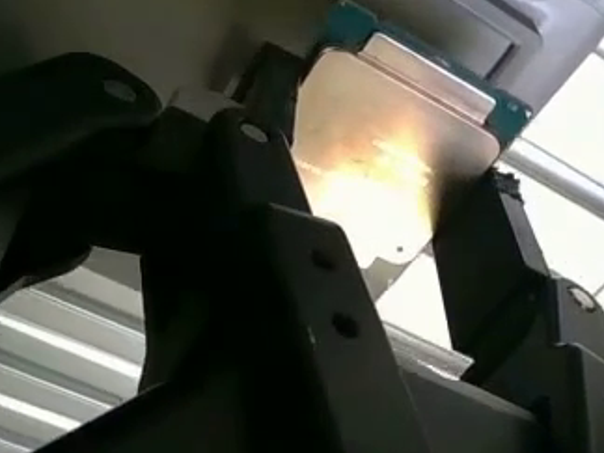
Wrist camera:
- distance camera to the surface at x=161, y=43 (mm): 185
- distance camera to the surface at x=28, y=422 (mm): 284
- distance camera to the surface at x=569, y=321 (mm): 111
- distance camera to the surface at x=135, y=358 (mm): 262
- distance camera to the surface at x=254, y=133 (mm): 111
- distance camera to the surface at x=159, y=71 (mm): 189
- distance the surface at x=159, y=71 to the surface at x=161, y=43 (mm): 8
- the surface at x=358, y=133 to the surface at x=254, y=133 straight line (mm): 38
